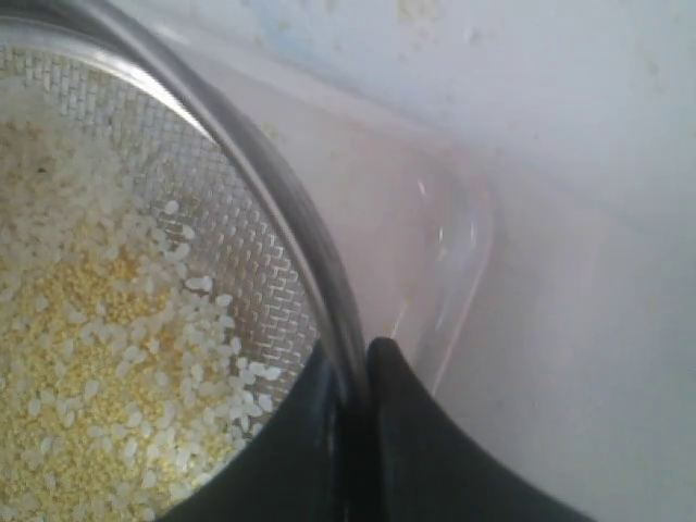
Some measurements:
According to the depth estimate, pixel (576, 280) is 16.9 cm from the camera.
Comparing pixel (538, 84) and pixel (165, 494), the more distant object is pixel (538, 84).
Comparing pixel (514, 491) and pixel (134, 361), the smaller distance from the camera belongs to pixel (514, 491).
